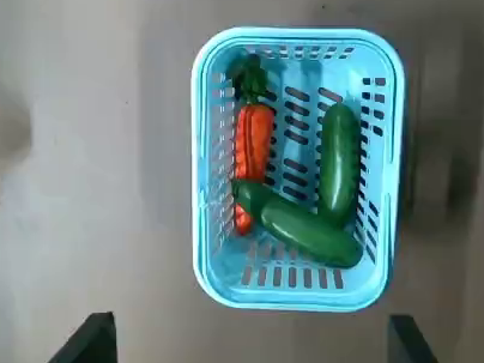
Relative to my fingers, the basket at (298,168) is on my right.
The remaining forward travel before the fingers are even with the basket at (298,168) is 44 cm.
